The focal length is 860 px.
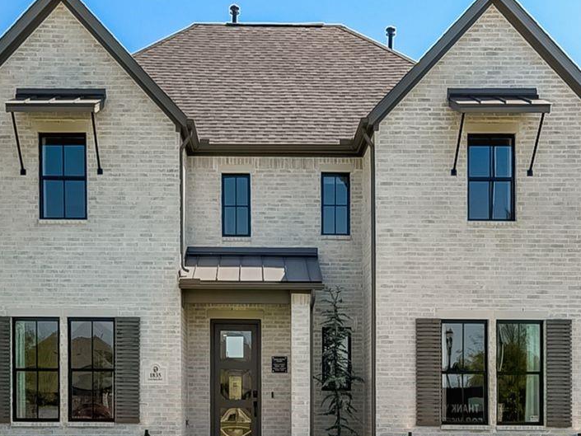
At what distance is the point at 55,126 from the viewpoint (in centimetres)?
1668

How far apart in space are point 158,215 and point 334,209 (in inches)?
157

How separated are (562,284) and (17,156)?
10.8 m

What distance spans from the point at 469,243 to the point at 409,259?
119 cm

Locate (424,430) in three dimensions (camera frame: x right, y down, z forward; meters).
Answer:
(2.54, 4.04, 16.43)

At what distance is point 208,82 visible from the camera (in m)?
20.4

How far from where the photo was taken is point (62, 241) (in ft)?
54.6

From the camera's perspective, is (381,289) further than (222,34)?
No

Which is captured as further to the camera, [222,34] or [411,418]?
[222,34]

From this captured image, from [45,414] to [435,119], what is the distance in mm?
9451

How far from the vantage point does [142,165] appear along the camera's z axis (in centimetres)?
1677

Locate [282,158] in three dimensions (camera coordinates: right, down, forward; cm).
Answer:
(-18, -126, 1846)

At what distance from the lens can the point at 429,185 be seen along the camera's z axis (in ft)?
55.4

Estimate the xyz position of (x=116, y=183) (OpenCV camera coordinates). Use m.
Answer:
(-3.38, -0.67, 16.70)

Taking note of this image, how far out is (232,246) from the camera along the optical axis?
59.8ft

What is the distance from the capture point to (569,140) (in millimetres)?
17035

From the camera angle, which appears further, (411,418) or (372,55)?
(372,55)

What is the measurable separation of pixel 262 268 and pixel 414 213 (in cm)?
321

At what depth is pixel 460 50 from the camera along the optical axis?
17.1m

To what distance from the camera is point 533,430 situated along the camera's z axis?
54.1ft

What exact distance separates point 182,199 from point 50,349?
387 cm
